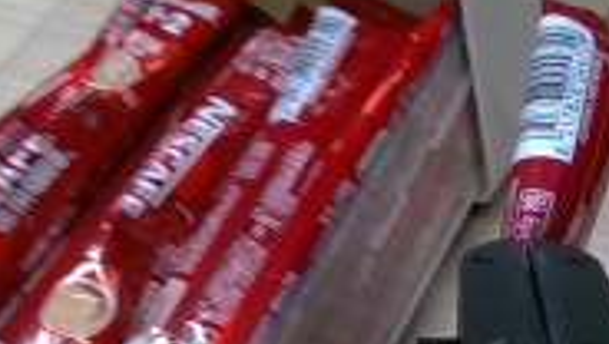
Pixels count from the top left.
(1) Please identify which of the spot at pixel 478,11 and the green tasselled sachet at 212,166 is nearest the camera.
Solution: no green tasselled sachet in view
(2) What is the direct line distance between the slim red foil coffee-stick sachet at 570,120 and the spot at pixel 233,302, in mm?
Solution: 79
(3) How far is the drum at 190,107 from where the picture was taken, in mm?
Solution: not visible
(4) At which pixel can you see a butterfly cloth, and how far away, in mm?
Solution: not in view
